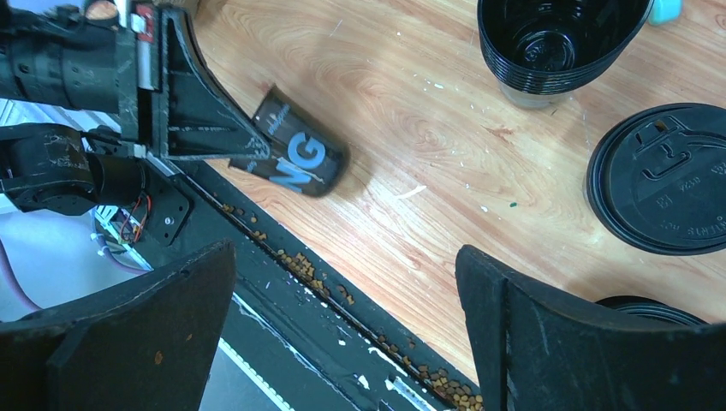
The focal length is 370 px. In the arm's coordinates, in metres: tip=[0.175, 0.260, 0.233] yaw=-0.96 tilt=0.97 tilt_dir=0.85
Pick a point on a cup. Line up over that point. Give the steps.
Cup: at (553, 42)
Spot straight below the gripper: (430, 233)
Error right in the picture ≈ 0.105 m
Error up in the picture ≈ 0.149 m
Picture right, in the arm's axes = (cos(yaw), sin(yaw)) = (cos(-0.96), sin(-0.96)) = (0.574, -0.819)
Picture up, in the arm's axes = (-sin(yaw), cos(yaw)) = (0.819, 0.574)
Move = error right * picture right + error up * picture up = 0.105 * (0.574, -0.819) + 0.149 * (0.819, 0.574) = (0.182, 0.000) m
Target = tip + move = (0.175, 0.260) + (0.182, 0.000) = (0.357, 0.260) m
Distance to move = sqrt(0.182^2 + 0.000^2) = 0.182 m
Lined up before moving (within 0.02 m)? 0.182 >= 0.02, so no
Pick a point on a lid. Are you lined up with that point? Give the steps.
Lid: at (657, 169)
Spot straight below the gripper: (430, 233)
Error right in the picture ≈ 0.148 m
Error up in the picture ≈ 0.040 m
Picture right, in the arm's axes = (cos(yaw), sin(yaw)) = (cos(-0.96), sin(-0.96)) = (0.574, -0.819)
Picture up, in the arm's axes = (-sin(yaw), cos(yaw)) = (0.819, 0.574)
Move = error right * picture right + error up * picture up = 0.148 * (0.574, -0.819) + 0.040 * (0.819, 0.574) = (0.118, -0.098) m
Target = tip + move = (0.175, 0.260) + (0.118, -0.098) = (0.293, 0.162) m
Distance to move = sqrt(0.118^2 + (-0.098)^2) = 0.153 m
Lined up (within 0.02 m)? 0.153 >= 0.02, so no
